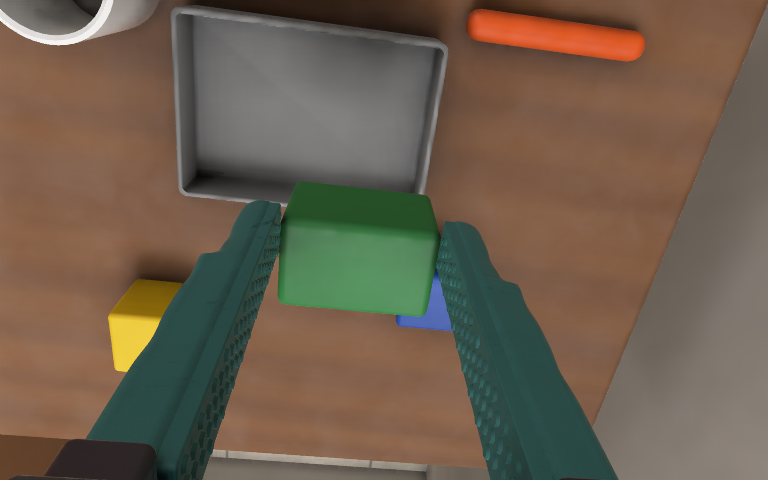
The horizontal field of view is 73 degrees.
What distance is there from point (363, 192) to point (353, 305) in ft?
0.140

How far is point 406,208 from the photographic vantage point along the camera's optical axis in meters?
0.181

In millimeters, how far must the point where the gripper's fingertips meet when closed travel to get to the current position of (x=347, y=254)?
8

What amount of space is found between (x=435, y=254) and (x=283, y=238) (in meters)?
0.049

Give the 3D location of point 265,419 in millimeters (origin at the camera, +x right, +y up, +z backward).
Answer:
(-94, -143, -411)

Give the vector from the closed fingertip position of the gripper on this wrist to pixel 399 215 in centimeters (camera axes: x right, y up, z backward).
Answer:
(1.3, 0.7, -0.7)

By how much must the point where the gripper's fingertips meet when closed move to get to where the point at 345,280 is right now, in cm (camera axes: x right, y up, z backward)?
(-0.5, -1.5, -0.3)

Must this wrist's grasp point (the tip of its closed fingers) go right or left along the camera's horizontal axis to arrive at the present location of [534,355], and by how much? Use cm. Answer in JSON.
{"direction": "right", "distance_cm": 3.8}

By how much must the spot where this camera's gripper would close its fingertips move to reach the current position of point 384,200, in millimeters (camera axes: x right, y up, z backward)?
(8, 13, -18)

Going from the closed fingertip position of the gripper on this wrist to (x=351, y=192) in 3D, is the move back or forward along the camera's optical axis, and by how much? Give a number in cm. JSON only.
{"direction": "forward", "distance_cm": 2.1}

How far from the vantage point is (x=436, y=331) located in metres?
0.378

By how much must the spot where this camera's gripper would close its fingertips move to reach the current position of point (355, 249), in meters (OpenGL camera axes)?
(-0.002, -0.005, 0.002)

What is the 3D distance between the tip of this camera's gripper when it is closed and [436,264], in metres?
0.026

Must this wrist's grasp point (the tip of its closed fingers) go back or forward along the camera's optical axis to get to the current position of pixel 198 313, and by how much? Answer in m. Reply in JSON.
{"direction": "back", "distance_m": 0.065}

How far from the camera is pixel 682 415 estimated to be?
47.0 centimetres

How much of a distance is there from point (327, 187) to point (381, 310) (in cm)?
5.0

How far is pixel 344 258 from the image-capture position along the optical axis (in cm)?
16.7

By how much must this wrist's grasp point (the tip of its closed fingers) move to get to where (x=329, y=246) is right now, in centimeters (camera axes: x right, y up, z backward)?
(-1.0, -0.4, 0.3)

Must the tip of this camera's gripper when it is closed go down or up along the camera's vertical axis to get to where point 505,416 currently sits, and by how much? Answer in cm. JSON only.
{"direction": "down", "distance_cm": 3.3}

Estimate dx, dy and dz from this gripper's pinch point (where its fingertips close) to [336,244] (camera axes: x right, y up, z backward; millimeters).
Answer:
(-8, -3, 3)
